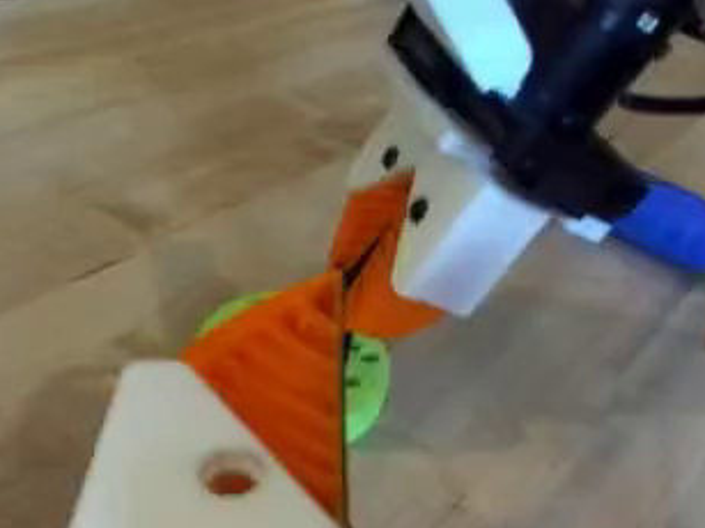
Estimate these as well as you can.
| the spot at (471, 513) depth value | 35.1 cm |
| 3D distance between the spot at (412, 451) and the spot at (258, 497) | 28.1 cm |
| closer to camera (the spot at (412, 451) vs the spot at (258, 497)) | the spot at (258, 497) |
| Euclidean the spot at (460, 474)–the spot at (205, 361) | 26.0 cm |
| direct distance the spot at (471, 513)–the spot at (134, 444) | 27.0 cm |
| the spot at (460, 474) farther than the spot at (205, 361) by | 23.9 cm |
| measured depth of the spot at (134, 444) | 10.6 cm |
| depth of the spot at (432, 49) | 29.4 cm |
